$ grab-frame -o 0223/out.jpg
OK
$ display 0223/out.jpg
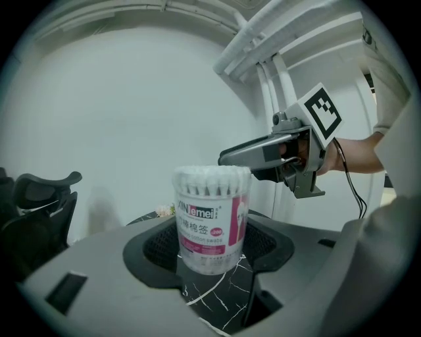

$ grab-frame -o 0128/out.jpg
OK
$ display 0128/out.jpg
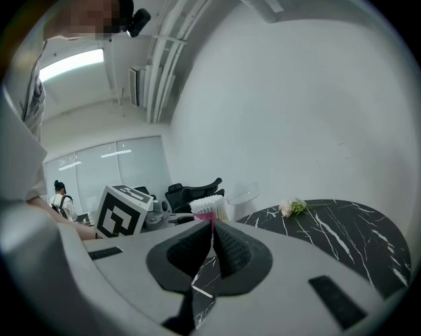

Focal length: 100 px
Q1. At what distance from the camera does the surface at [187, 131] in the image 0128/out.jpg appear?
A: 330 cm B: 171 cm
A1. B: 171 cm

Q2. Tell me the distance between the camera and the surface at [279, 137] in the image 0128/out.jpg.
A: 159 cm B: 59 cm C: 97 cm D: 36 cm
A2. B: 59 cm

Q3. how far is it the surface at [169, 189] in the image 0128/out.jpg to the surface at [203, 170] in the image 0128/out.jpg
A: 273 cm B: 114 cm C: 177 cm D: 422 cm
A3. B: 114 cm

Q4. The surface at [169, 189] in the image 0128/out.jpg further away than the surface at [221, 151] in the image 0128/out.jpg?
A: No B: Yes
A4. B: Yes

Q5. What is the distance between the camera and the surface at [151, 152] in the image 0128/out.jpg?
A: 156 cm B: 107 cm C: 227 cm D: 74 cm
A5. C: 227 cm

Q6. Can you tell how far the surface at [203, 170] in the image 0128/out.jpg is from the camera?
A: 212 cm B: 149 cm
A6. B: 149 cm

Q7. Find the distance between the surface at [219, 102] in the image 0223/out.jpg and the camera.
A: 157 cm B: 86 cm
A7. B: 86 cm

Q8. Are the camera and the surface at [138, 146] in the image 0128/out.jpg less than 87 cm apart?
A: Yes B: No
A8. B: No

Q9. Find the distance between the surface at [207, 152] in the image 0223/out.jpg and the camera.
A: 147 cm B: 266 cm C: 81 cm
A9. C: 81 cm

